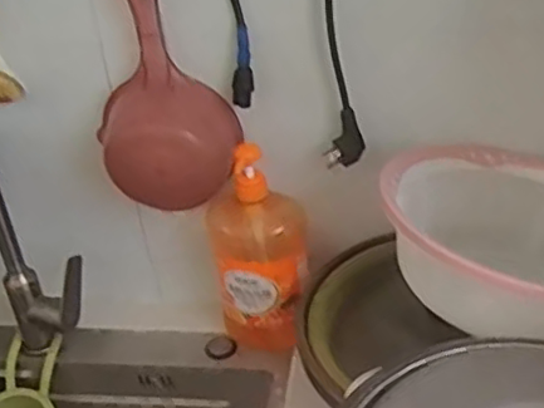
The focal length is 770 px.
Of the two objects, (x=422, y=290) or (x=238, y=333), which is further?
(x=238, y=333)

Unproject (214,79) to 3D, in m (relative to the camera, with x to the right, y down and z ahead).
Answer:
(-0.070, -0.149, 0.929)

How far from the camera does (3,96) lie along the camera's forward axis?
0.88 m

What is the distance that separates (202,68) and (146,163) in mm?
133

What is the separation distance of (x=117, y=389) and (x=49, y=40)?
47.4 centimetres

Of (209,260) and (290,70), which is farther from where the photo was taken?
(209,260)

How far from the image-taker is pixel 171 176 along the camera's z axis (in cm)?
91.2

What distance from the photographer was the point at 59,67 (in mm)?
1074

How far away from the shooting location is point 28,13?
1.00 m

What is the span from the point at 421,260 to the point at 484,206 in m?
0.14

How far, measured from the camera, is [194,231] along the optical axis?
3.111 feet

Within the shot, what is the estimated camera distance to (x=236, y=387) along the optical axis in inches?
37.86

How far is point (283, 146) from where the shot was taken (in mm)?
899

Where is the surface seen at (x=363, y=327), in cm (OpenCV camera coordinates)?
(10.7, 14.4, 89.4)

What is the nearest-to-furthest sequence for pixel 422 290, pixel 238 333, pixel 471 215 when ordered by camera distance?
pixel 422 290
pixel 471 215
pixel 238 333

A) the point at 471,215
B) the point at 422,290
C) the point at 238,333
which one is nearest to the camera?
the point at 422,290

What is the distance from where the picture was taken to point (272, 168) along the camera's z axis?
0.91m

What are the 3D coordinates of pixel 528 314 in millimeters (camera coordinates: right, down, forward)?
(244, 105, 728)

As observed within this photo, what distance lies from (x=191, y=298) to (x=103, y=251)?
13.1 cm

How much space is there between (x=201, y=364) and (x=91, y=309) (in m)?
0.20

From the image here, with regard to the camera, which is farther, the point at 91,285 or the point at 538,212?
the point at 91,285

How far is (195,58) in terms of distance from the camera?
2.961 feet

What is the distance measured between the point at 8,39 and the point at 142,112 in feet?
0.95
